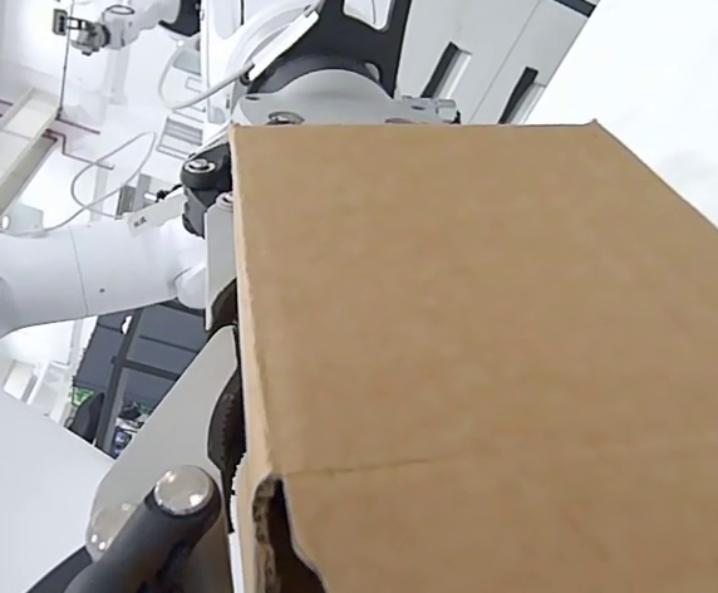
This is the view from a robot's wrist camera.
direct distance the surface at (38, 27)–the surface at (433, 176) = 730 cm
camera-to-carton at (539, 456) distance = 6 cm
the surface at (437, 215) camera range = 10 cm
